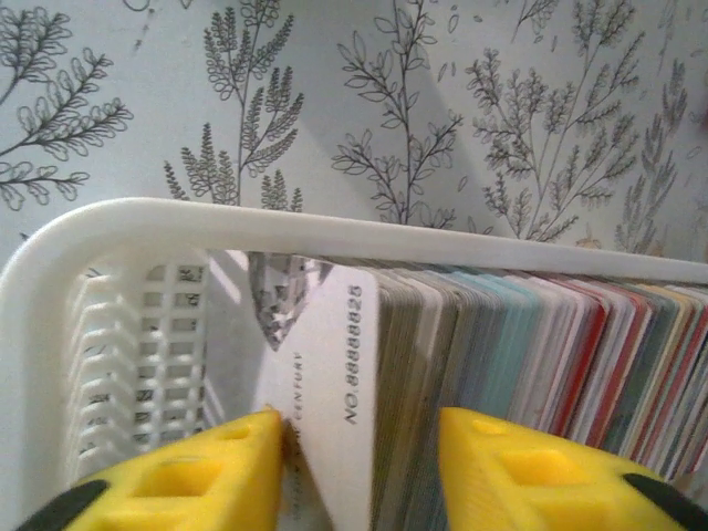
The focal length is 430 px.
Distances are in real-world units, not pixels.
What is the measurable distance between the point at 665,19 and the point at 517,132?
0.09 metres

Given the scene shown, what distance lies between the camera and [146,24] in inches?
3.75

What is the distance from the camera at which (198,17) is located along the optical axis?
99 mm

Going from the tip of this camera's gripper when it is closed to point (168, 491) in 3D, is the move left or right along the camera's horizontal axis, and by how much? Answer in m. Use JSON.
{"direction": "left", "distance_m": 0.032}

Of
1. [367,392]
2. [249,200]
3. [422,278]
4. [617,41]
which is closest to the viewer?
[367,392]

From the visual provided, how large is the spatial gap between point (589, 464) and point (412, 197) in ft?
0.31

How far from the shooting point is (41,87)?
0.297 feet

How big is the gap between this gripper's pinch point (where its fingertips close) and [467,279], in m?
0.04

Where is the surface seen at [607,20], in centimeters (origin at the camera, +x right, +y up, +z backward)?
(9.3, 9.0, -15.8)

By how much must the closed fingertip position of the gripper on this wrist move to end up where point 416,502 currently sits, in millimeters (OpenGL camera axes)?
(13, -19, -6)

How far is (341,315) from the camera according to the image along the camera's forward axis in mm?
72

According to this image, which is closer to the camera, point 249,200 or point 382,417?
point 382,417

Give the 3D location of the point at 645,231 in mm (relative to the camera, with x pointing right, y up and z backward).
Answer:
(145, 17, -215)

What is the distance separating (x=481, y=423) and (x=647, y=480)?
0.03 meters

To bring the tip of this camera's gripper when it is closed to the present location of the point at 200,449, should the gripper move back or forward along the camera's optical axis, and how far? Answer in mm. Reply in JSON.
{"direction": "back", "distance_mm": 21}

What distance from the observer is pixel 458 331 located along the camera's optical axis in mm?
90

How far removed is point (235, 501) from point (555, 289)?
0.303 ft

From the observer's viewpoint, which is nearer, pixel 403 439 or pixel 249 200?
pixel 403 439

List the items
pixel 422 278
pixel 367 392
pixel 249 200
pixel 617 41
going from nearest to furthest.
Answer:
pixel 367 392, pixel 422 278, pixel 249 200, pixel 617 41

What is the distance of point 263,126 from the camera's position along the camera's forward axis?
11.4 centimetres

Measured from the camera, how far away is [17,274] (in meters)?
0.07

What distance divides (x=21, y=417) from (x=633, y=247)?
0.24 meters

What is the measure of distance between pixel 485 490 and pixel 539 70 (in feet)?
0.46

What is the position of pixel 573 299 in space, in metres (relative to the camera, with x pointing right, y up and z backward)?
(0.055, -0.009, -0.109)

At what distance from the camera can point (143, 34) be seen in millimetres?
96

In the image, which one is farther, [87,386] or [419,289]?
[87,386]

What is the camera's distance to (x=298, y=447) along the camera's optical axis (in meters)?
0.09
